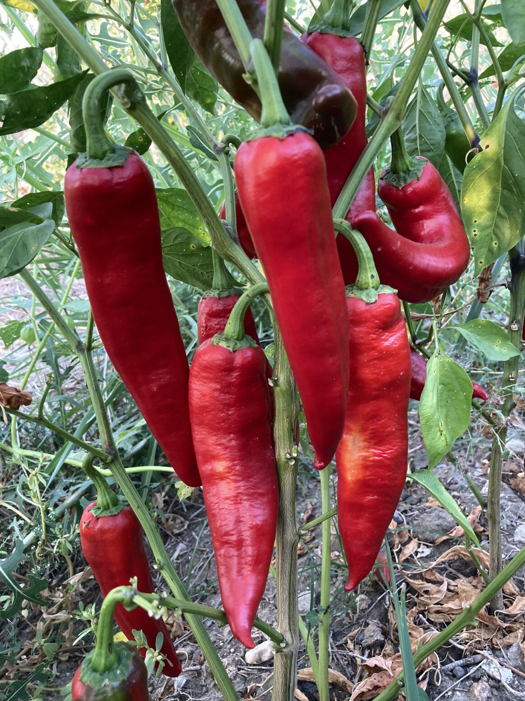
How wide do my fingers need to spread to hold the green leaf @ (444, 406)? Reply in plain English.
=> Side to side, the width of the green leaf @ (444, 406) is about 1.1 in.
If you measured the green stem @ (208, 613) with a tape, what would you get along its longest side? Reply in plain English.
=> The maximum extent of the green stem @ (208, 613) is roughly 3.2 in.
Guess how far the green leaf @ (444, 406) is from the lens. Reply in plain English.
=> The green leaf @ (444, 406) appears at a camera distance of 18.4 in.
